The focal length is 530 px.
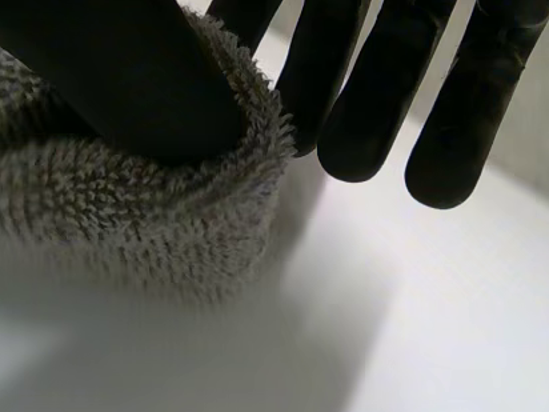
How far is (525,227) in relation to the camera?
1.619 ft

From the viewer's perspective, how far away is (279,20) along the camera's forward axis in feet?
2.134

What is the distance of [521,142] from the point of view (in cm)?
58.2

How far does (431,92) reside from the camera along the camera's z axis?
0.603m

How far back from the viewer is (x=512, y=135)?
584mm

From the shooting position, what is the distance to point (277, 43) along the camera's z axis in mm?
632

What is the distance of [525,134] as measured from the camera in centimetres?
57.8

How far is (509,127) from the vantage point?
58.2cm
